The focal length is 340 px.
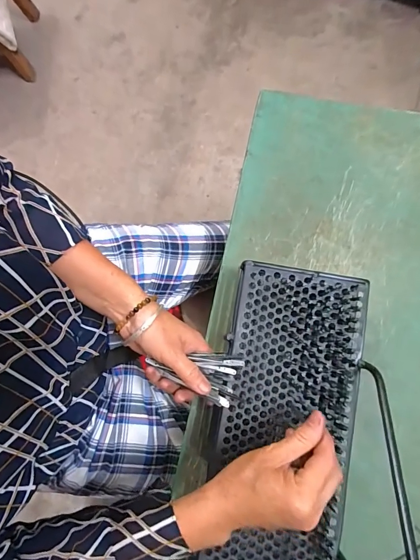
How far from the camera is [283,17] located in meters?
1.30

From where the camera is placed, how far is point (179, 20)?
1341 millimetres

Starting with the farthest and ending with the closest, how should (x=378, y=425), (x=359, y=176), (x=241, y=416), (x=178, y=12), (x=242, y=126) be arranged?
1. (x=178, y=12)
2. (x=242, y=126)
3. (x=359, y=176)
4. (x=378, y=425)
5. (x=241, y=416)

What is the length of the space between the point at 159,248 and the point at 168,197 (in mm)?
648

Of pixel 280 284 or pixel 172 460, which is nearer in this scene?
pixel 280 284

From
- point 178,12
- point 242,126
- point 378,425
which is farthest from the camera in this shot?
point 178,12

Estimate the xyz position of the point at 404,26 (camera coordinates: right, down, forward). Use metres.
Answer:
(0.660, -0.863, 1.304)

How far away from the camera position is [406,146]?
1.688ft

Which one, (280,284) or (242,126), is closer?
(280,284)

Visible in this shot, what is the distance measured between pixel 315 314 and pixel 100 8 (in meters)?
1.56

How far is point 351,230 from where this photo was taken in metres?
0.48

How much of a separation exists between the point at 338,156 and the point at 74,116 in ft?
3.64

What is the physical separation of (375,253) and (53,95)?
4.367ft

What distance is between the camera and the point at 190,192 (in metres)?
1.13

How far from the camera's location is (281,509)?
26.0 cm

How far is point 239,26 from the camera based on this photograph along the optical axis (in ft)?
4.34

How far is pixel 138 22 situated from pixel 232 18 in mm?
364

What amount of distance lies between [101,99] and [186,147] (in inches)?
15.14

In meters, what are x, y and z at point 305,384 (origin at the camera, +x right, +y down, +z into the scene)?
(0.104, 0.118, 0.377)

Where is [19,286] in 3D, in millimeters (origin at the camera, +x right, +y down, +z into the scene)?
(-167, 7, 279)

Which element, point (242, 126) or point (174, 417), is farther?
point (242, 126)

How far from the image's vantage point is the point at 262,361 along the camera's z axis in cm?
38.4

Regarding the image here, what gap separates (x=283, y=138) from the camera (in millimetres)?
521
